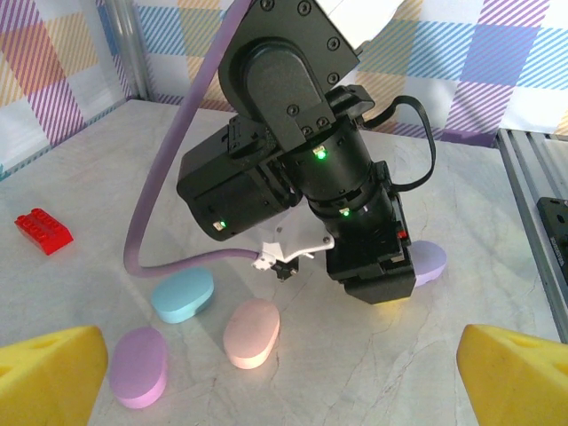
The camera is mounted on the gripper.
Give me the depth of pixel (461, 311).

33.2 centimeters, roughly.

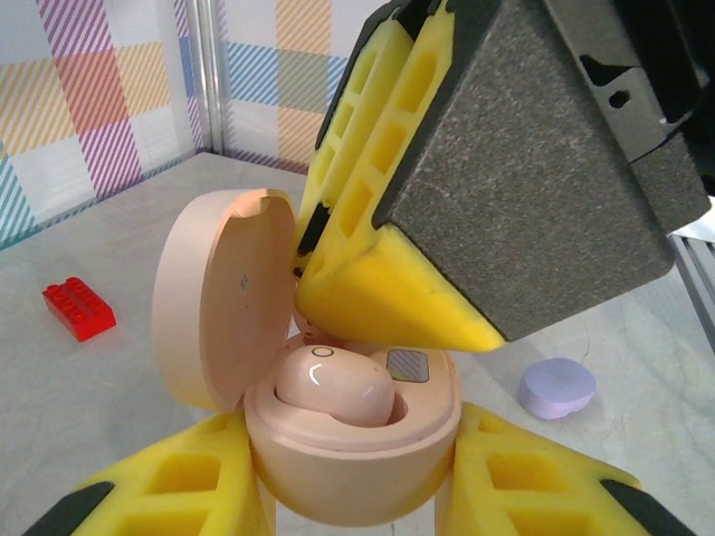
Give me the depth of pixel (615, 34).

6.4 centimeters, roughly.

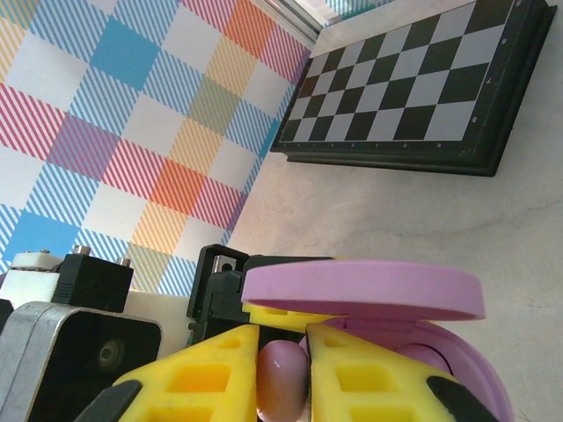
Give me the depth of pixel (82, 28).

55.1 centimeters, roughly.

